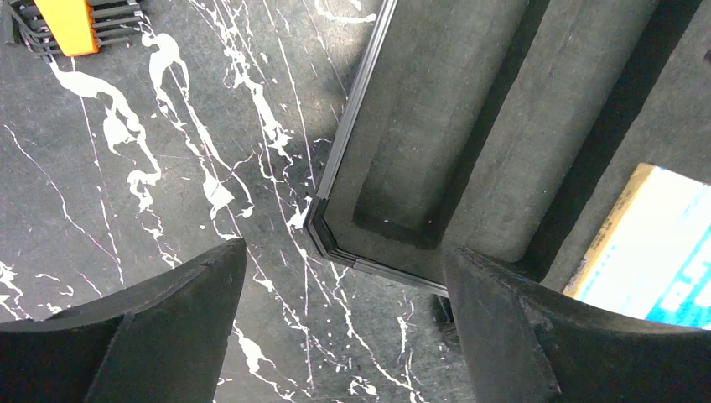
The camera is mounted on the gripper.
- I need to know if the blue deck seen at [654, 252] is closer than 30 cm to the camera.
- yep
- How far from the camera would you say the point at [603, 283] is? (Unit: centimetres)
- 15 cm, roughly.
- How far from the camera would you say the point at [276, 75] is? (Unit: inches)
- Roughly 7 in from the viewpoint.
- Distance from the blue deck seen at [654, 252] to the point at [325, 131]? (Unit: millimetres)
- Estimated: 157 mm.
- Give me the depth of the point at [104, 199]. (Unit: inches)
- The camera is 8 in from the point at [104, 199].
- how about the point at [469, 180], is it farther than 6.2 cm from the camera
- yep
